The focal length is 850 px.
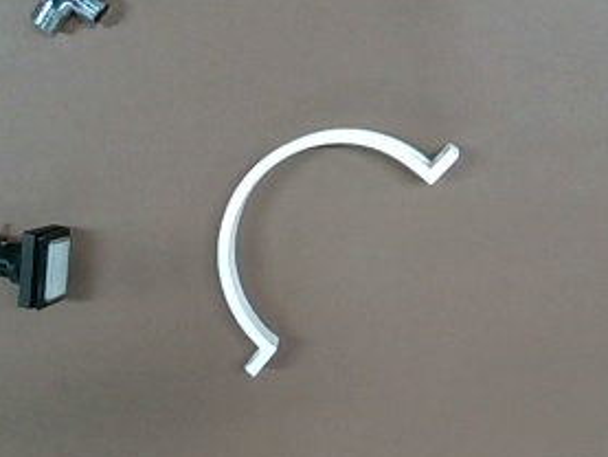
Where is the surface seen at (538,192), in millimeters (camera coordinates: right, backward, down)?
(153, -546, -24)

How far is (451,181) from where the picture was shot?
21.63 inches

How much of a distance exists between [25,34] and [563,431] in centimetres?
44.3

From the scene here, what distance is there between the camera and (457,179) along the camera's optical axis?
54.9 cm

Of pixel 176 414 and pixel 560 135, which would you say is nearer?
pixel 560 135

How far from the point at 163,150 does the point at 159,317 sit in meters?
0.113

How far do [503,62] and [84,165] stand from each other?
0.281m

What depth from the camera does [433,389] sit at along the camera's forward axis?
57.5 cm

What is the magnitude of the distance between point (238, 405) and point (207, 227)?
0.124 metres

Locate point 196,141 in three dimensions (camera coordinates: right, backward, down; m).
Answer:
(-0.069, -0.558, -0.057)

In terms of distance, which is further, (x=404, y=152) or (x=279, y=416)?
(x=279, y=416)

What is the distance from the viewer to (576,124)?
536 millimetres

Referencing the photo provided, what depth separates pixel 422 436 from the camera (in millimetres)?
581

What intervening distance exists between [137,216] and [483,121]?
23.5cm

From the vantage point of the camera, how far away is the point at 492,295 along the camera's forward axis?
1.838ft

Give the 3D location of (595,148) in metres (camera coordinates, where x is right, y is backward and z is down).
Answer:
(0.189, -0.538, -0.052)

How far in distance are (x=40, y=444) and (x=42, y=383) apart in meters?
0.045

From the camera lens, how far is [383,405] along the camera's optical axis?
0.579 m

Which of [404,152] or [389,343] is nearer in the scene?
[404,152]

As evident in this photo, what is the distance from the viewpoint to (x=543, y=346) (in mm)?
563

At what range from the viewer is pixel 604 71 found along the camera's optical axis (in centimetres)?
52.9
